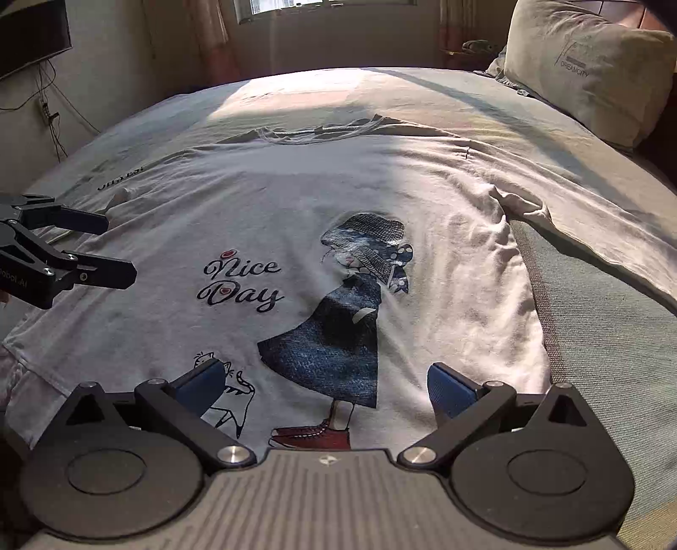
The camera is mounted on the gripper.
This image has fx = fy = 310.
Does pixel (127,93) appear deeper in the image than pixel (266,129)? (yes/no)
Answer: yes
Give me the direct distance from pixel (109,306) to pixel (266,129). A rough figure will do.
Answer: Looks like 38 centimetres.
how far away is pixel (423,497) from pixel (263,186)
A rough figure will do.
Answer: It's about 32 centimetres.
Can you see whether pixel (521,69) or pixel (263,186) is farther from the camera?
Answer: Pixel (521,69) is further.
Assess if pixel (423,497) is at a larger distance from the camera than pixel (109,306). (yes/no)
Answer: no
